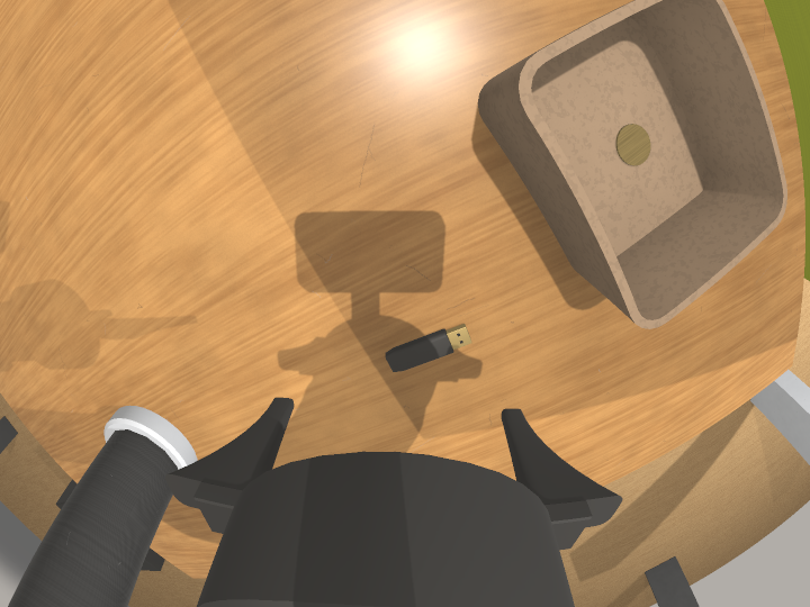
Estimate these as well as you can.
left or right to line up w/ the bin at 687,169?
right
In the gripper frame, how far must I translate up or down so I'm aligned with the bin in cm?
up 8.2
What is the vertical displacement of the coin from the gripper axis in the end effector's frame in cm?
up 9.0
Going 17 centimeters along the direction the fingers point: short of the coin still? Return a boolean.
false
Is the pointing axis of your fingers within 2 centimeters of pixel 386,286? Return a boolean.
true
